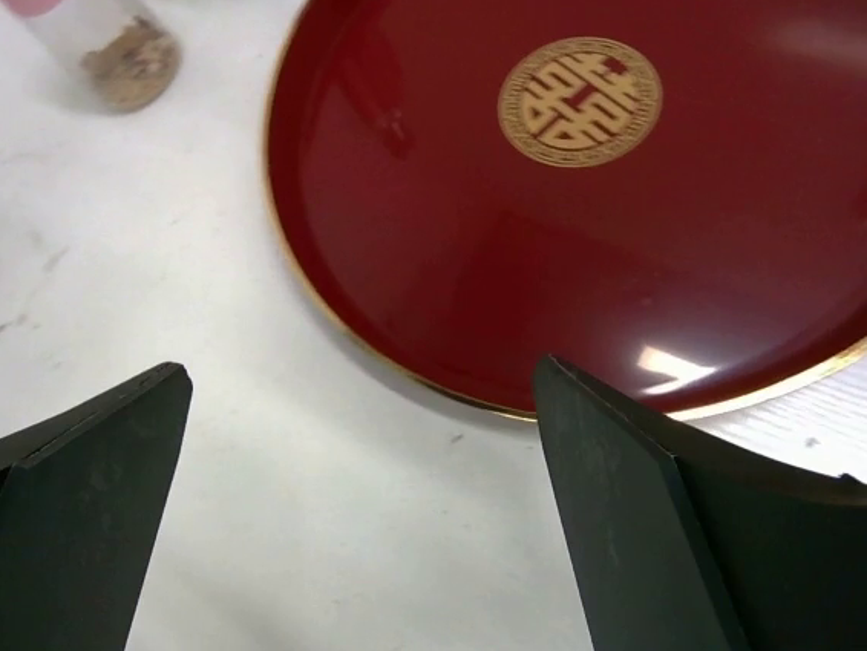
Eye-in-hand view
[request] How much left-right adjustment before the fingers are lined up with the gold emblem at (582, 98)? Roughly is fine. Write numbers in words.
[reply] right by ten centimetres
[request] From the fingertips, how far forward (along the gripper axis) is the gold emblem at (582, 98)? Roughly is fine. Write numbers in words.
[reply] seventeen centimetres
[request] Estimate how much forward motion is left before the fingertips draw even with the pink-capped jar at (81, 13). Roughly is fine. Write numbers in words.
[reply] twenty-four centimetres
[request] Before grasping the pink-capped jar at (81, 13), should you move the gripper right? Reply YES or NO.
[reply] NO
